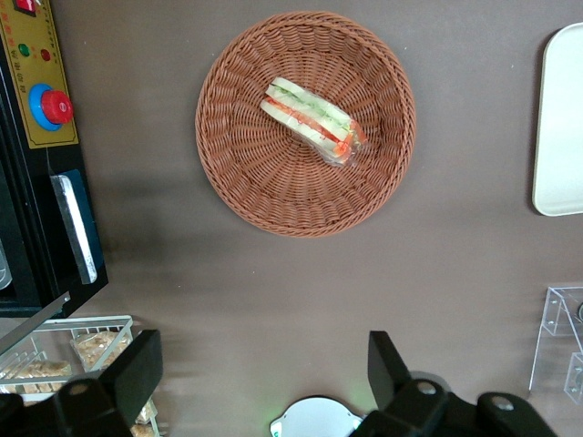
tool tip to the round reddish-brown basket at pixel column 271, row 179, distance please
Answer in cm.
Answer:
39.1cm
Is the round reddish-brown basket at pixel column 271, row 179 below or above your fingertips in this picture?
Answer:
above
